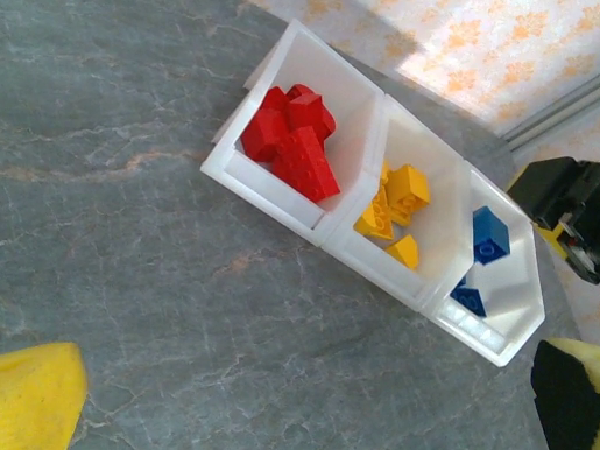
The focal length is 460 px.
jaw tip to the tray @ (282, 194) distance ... 0.281 m
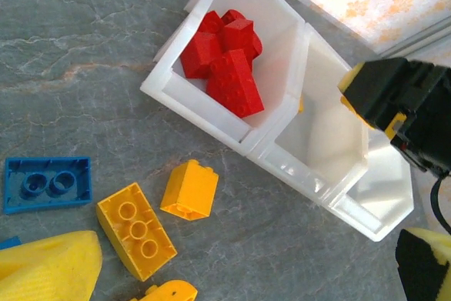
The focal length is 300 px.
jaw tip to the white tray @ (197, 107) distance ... 0.192 m
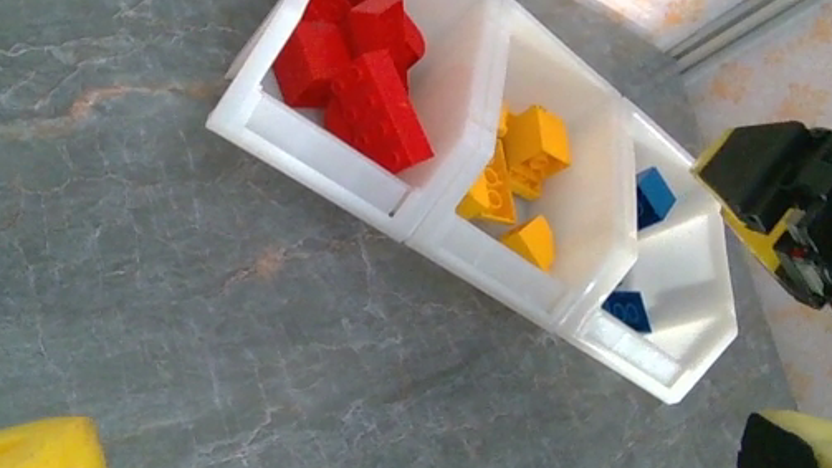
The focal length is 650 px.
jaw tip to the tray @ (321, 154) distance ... 0.245 m
